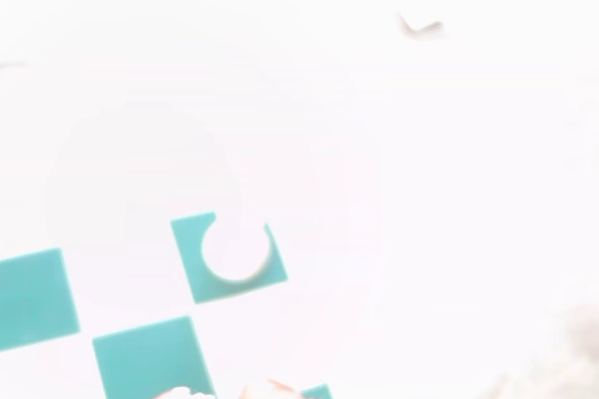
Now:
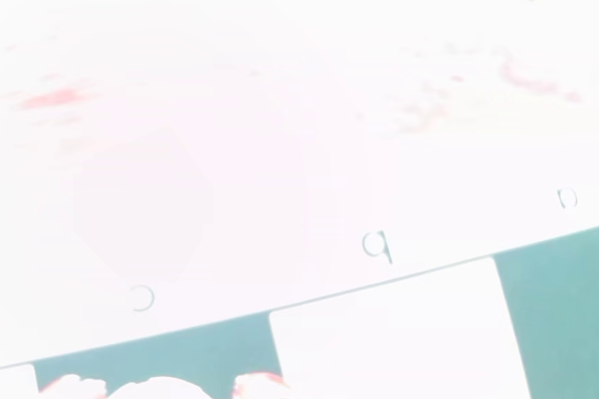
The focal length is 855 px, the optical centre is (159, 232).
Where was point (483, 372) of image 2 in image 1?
[159, 264]
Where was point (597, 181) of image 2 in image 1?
[227, 185]
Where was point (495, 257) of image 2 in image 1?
[167, 218]
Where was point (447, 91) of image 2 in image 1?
[151, 151]
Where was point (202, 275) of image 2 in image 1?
[36, 229]
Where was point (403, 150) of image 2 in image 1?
[127, 177]
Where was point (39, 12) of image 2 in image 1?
out of view
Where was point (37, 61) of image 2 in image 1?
out of view
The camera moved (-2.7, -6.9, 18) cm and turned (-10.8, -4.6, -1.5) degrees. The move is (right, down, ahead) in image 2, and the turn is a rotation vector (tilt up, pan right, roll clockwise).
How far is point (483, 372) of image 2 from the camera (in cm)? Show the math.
Same point in image 1: (159, 264)
Lens distortion: too large to triangulate
Depth ≈ 12.6 cm
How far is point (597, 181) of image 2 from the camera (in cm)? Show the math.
Same point in image 1: (227, 185)
Lens distortion: too large to triangulate
Depth ≈ 13.6 cm
